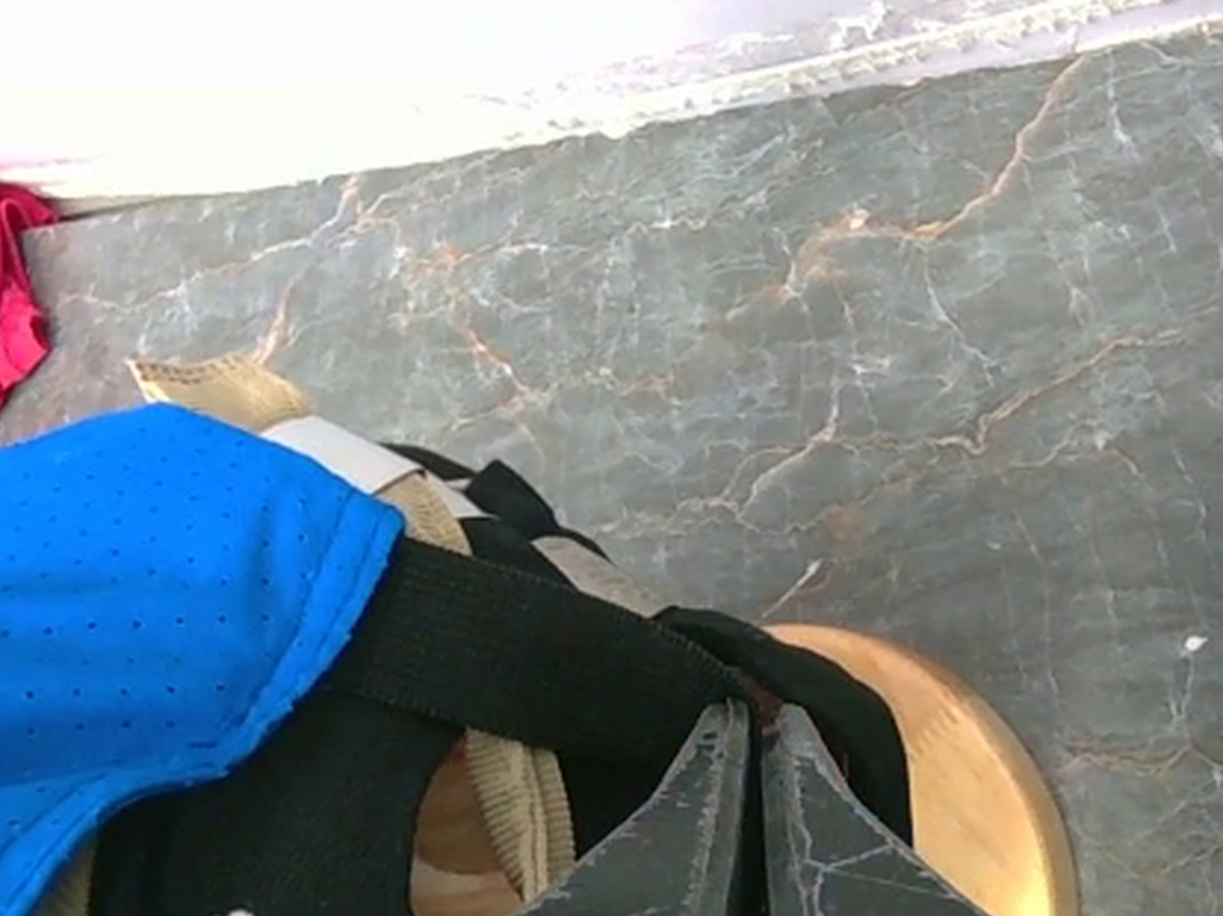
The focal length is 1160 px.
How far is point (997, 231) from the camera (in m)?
0.32
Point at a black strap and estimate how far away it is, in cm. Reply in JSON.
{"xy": [471, 642], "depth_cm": 13.3}
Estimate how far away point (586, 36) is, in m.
0.36
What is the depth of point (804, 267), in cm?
35.5
